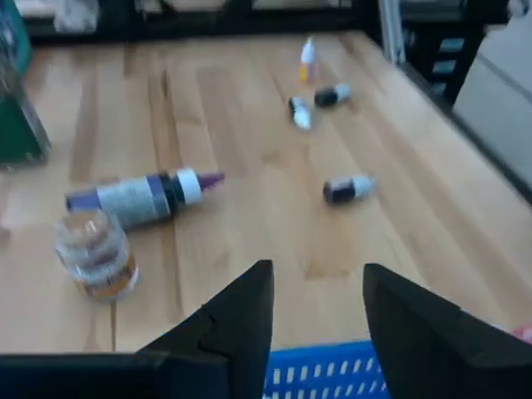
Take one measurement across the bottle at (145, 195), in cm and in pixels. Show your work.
Actual size ≈ 3.4 cm
Edges: (141, 177), (151, 220)
Size in pixels = √((151 - 141)² + (220 - 177)²) = 44 px
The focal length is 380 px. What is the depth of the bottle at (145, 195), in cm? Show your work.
Depth = focal length · actual size / size in pixels = 380 · 3.4 / 44 = 29.4 cm
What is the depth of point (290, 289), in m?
0.271
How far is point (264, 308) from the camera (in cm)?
8.5
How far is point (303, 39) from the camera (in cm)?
56.4
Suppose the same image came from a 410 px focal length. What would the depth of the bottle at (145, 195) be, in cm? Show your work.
Depth = focal length · actual size / size in pixels = 410 · 3.4 / 44 = 31.7 cm
